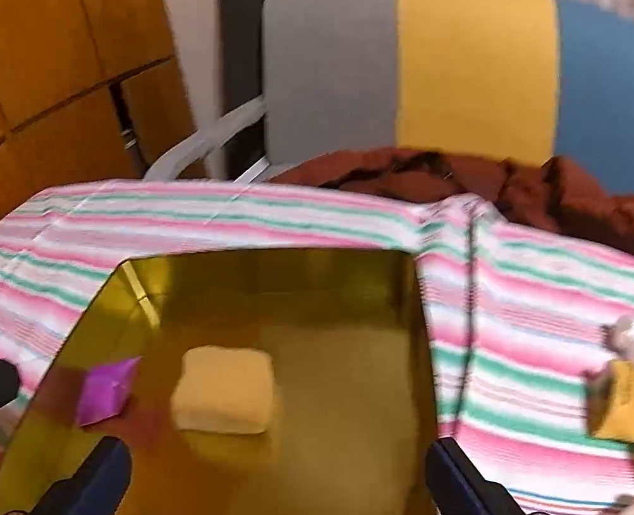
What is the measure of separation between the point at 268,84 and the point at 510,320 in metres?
0.923

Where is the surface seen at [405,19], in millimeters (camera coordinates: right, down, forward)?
(220, -578, 792)

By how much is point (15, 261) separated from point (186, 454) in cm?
50.1

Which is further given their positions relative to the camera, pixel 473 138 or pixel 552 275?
pixel 473 138

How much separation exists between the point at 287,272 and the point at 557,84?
803 millimetres

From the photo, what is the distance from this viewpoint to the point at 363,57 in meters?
0.872

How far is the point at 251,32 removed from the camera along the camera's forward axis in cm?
101.2

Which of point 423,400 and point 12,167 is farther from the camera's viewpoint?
point 12,167

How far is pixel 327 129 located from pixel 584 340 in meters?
0.836

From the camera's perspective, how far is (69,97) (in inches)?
35.91

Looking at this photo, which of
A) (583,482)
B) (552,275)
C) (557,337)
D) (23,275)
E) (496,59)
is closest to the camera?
(583,482)

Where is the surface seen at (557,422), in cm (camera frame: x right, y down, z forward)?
(18.3, 11.1, 23.1)

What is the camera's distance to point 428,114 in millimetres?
864

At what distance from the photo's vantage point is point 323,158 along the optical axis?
31.26 inches

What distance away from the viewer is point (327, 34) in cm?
88.4

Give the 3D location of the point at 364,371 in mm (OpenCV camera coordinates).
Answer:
(36, 83, 280)

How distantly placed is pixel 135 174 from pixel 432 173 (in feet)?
3.299

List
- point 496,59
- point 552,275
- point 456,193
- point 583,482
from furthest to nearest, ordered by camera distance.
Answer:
point 496,59 > point 456,193 > point 552,275 > point 583,482

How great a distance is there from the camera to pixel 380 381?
0.271m

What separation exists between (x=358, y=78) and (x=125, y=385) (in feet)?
2.880

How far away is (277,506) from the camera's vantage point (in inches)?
7.87

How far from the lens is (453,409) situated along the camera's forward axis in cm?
24.5
